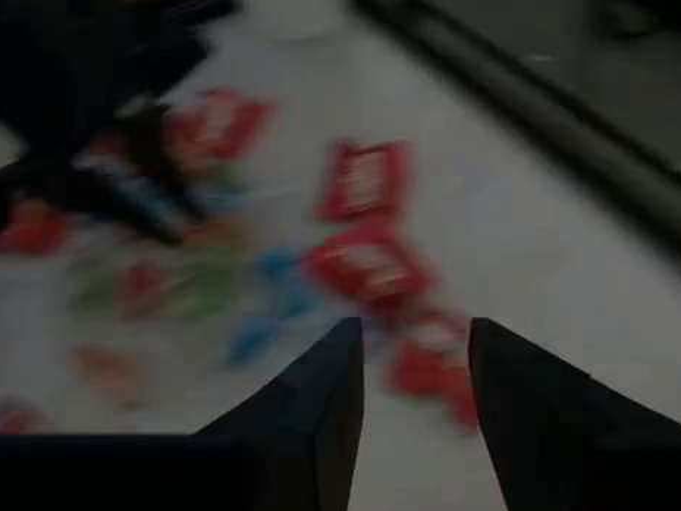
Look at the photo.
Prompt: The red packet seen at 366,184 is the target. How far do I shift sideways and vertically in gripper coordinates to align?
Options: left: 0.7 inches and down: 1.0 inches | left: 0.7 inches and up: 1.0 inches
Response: left: 0.7 inches and down: 1.0 inches

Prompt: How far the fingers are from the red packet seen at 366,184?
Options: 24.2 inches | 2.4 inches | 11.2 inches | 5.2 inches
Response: 11.2 inches

